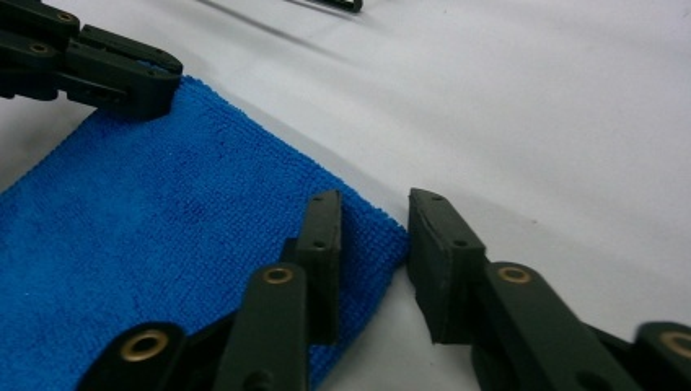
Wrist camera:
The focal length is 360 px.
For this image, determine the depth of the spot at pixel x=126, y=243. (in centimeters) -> Estimated at 12.5 cm.
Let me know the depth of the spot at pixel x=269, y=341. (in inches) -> Maybe 2.1 in.
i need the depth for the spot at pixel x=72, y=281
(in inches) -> The spot at pixel x=72, y=281 sits about 4.8 in away.
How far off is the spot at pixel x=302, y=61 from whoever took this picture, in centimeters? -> Roughly 16.4 cm.
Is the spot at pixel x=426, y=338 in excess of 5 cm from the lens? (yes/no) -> Yes
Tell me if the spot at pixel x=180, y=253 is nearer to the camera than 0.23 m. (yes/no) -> Yes
